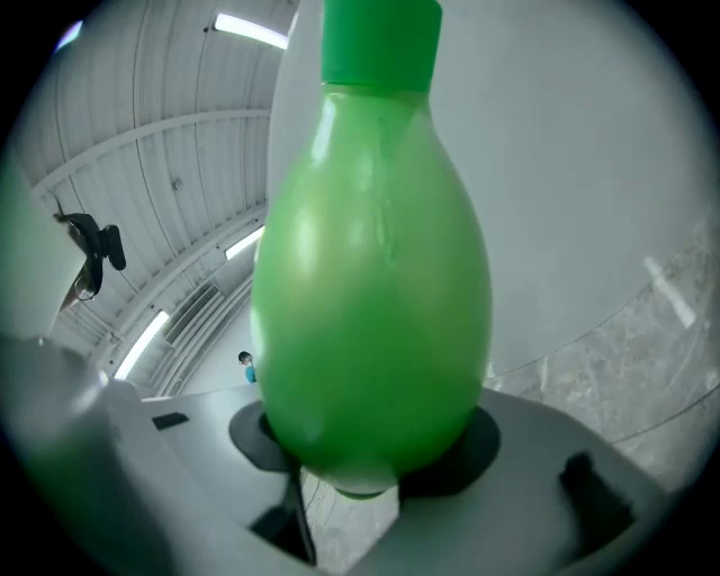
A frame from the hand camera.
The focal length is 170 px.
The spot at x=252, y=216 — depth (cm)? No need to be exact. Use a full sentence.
In camera coordinates, the spot at x=252, y=216 has a depth of 269cm.
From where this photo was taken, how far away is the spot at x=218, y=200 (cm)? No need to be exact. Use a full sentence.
The z-distance from the camera to the spot at x=218, y=200 is 199cm.
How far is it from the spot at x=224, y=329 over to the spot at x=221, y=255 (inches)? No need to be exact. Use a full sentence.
The straight-line distance between the spot at x=224, y=329 and the spot at x=221, y=255 is 56in.
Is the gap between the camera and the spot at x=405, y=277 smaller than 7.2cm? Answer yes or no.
No.
